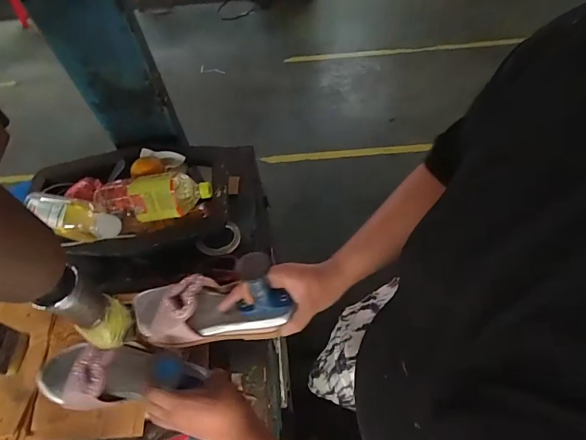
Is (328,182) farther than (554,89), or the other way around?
(328,182)

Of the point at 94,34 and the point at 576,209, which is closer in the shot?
the point at 576,209

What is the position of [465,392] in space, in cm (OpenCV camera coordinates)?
(10.9, 10.9, 23.8)

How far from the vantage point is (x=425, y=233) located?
1.250ft

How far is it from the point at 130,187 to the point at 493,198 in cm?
61.3

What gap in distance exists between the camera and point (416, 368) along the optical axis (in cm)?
30.4

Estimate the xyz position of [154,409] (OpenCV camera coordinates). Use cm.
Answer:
(-17.6, 24.2, 48.1)

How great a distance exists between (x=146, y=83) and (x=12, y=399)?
0.610 metres

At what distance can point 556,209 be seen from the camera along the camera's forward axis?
1.083ft

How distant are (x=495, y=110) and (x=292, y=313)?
33.1cm

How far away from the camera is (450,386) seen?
0.836ft

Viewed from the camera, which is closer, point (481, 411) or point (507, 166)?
point (481, 411)

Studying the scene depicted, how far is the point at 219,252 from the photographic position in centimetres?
85.6

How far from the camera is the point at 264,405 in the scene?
701 mm

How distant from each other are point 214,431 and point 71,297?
236mm

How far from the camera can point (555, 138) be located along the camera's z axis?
1.033 ft

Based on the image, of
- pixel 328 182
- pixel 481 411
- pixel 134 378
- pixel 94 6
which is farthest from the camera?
pixel 328 182

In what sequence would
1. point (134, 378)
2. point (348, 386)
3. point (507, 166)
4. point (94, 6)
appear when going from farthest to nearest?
point (348, 386)
point (94, 6)
point (134, 378)
point (507, 166)

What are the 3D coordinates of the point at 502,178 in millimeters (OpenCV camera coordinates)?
(192, -38, 345)

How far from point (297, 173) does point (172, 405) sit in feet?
5.683

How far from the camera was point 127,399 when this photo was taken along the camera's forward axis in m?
0.524

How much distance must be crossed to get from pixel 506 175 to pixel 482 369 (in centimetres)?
19.0

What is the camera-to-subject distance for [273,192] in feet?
7.273
